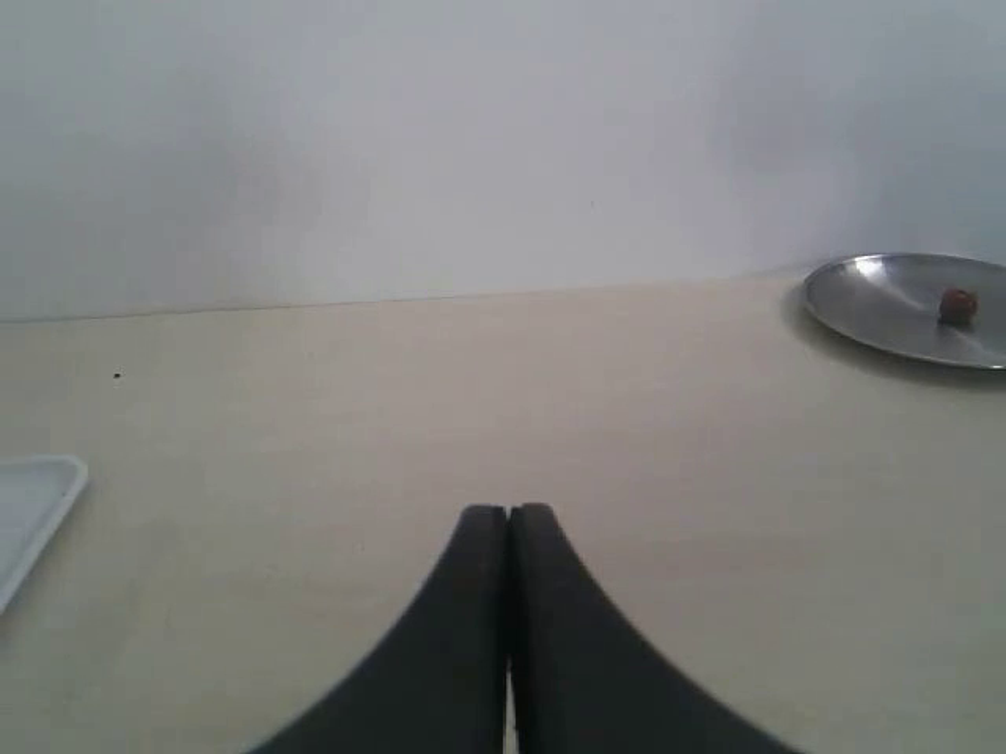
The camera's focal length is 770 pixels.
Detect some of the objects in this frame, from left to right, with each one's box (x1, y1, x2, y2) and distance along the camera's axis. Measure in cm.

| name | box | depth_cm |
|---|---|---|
| white plastic tray | [0, 456, 88, 613] | 45.4 |
| round metal tray | [803, 254, 1006, 369] | 60.6 |
| small brown object | [940, 287, 978, 327] | 57.0 |

